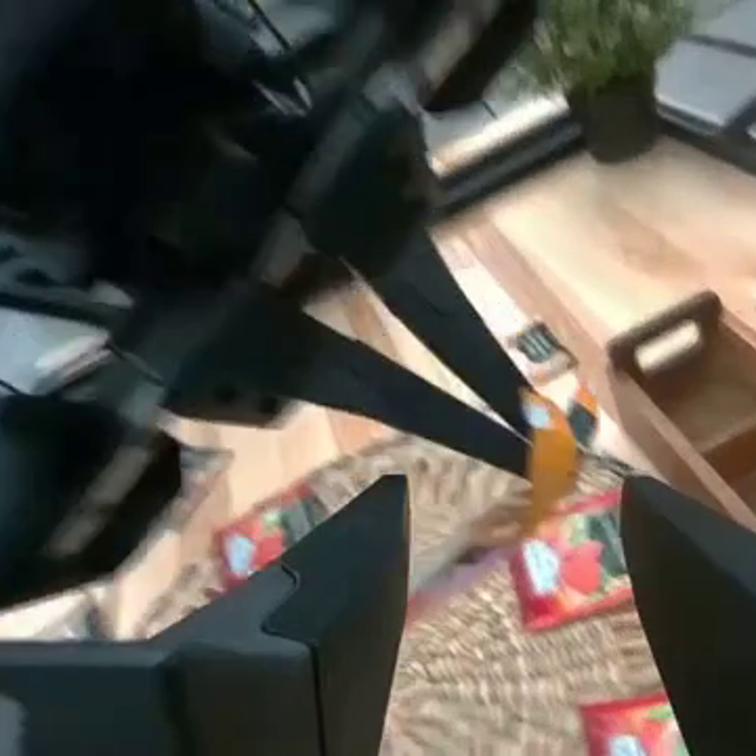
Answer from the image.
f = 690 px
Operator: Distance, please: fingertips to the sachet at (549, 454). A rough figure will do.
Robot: 1 in.
